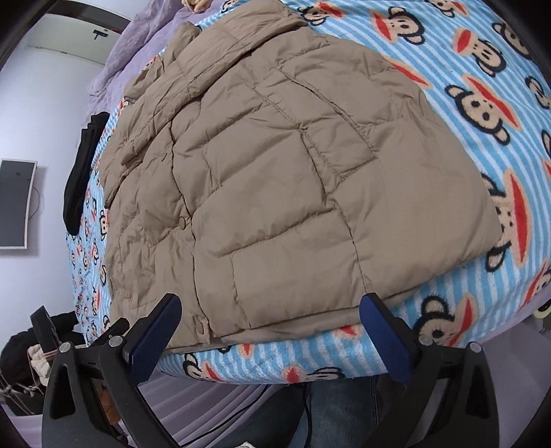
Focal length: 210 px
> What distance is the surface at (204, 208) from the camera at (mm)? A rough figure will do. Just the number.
214
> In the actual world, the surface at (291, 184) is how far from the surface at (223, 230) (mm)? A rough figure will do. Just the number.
76
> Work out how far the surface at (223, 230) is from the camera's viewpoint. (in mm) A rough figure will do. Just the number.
196
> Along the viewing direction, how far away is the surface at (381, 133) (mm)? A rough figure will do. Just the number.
140
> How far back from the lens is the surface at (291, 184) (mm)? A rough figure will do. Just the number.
165
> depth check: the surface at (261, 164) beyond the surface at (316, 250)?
yes
